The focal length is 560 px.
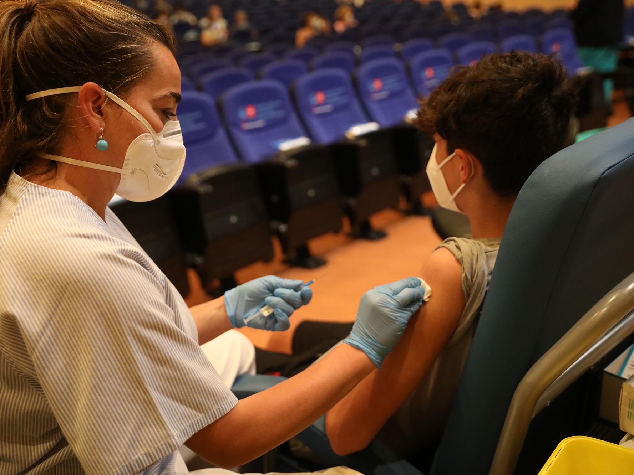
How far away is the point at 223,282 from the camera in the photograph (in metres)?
3.13

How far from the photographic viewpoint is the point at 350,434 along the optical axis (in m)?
1.09

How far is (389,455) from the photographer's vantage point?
1.10m

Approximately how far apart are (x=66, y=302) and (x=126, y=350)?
0.11m

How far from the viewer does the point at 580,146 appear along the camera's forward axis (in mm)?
810

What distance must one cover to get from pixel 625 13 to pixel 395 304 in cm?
917

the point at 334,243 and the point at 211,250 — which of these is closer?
the point at 211,250

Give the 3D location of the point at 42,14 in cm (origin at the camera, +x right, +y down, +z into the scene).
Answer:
(-45, -36, 90)

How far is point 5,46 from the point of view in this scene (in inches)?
35.1

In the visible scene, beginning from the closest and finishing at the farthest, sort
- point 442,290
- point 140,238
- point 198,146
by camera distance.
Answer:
point 442,290
point 140,238
point 198,146

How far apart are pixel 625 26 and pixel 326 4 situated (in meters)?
5.64

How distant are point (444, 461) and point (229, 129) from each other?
9.85ft

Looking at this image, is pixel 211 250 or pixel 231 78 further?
pixel 231 78

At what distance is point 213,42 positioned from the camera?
8224mm

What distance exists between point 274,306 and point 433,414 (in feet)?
1.39

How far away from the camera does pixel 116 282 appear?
782 mm

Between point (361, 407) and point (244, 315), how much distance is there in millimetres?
413

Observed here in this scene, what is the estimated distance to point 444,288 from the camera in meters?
1.02

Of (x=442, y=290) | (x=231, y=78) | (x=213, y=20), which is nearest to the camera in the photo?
(x=442, y=290)

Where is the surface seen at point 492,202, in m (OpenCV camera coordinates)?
(0.36, -0.07, 1.15)

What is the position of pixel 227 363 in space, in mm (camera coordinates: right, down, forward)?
(-234, 329, 1447)

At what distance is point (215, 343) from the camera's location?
5.03ft

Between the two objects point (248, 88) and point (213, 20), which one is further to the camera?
point (213, 20)
